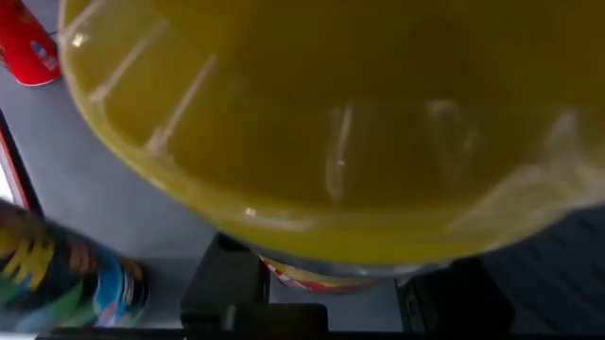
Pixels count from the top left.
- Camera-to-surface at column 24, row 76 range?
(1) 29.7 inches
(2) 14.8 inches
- (2)
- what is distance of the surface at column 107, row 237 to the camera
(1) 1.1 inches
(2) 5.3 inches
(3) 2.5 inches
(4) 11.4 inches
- (4)
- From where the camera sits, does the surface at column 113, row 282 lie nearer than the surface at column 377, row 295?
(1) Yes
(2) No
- (1)
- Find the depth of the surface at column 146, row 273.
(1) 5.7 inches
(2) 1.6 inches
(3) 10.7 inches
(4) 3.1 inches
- (3)
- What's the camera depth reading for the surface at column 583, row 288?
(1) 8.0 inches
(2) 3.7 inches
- (1)
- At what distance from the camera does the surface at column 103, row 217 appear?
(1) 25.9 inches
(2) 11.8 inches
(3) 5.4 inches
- (2)
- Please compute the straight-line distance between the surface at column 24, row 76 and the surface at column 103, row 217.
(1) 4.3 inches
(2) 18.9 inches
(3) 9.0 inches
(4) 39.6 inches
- (3)
